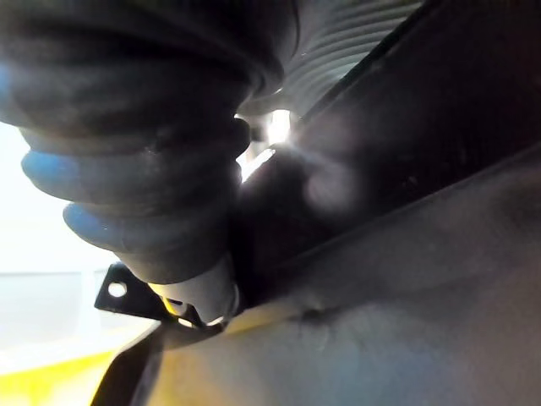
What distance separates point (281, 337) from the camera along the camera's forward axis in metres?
0.113

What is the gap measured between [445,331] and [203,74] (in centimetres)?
9.8

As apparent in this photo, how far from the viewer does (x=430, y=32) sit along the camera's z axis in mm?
57

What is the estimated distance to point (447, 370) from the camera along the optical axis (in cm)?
6.5

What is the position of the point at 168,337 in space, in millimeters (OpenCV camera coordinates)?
(-45, 59, 121)

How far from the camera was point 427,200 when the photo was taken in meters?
0.079

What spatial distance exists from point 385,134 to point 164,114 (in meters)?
0.058

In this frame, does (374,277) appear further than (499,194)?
Yes

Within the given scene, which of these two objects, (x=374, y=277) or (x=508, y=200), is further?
(x=374, y=277)

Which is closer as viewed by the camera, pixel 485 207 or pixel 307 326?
pixel 485 207

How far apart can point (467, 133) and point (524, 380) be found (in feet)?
0.187

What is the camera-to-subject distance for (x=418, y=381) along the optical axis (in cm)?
7.3

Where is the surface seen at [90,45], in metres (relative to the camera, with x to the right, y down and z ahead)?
(-0.027, -0.026, 0.039)

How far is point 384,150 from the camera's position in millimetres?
76

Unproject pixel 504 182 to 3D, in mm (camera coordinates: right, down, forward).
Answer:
(58, -7, 61)

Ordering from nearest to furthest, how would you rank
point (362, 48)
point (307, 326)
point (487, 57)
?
1. point (487, 57)
2. point (362, 48)
3. point (307, 326)

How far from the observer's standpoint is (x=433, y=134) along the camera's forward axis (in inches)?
2.64

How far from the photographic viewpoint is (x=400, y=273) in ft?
0.308

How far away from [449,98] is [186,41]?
60mm

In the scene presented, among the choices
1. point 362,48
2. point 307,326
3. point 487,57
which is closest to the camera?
point 487,57

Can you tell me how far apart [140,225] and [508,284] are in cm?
9.8

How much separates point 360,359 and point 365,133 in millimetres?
78

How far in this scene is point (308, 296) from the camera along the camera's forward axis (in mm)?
109
